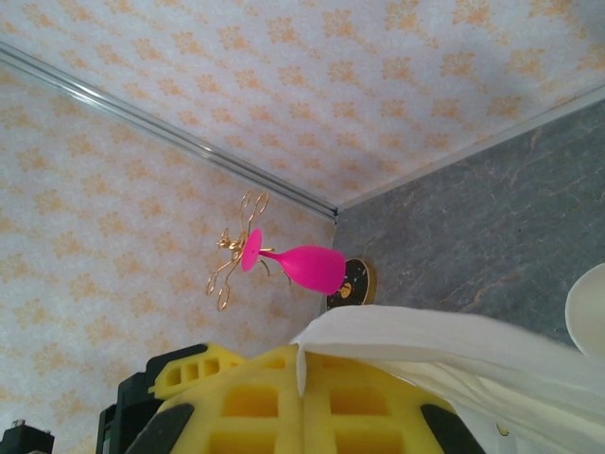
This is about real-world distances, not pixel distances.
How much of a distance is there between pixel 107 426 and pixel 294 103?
2.102ft

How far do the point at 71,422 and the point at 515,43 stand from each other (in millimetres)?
987

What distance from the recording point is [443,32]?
536 mm

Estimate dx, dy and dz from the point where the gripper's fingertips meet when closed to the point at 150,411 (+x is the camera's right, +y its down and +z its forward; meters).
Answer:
(-0.094, 0.078, 0.127)

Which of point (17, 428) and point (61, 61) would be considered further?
point (61, 61)

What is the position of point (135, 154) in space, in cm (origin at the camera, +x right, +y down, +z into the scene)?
(-40.0, -16.2, 86.1)

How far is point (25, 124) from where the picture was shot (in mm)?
757

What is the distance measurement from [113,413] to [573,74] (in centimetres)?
70.0

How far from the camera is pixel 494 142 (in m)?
0.682

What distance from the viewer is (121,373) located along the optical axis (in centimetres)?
74.7

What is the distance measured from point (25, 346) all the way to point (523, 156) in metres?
0.942

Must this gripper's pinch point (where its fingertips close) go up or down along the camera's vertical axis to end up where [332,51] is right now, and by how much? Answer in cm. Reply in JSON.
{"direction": "up", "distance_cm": 32.1}

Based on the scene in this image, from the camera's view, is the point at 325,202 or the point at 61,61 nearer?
the point at 61,61

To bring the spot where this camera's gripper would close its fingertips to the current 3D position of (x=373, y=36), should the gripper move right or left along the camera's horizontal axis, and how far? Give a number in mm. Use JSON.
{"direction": "right", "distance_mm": 104}

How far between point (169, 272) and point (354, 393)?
0.840 m

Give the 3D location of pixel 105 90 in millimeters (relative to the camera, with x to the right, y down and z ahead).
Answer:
(-452, -301, 825)

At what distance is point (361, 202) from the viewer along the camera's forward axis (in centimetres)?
97.3

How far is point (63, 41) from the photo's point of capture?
71.4 cm

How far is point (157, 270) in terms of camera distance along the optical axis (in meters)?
0.830

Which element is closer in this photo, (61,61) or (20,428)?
(20,428)

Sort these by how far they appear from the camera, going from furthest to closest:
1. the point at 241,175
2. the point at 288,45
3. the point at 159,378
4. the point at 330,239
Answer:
the point at 330,239
the point at 241,175
the point at 288,45
the point at 159,378

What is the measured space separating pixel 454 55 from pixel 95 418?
2.986 ft

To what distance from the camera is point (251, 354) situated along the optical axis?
902 mm

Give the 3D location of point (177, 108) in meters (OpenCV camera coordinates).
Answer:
(-0.292, -0.262, 0.833)

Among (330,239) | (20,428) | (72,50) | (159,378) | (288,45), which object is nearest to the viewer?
(20,428)

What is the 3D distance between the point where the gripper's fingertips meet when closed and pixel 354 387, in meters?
0.025

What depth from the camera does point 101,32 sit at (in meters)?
0.674
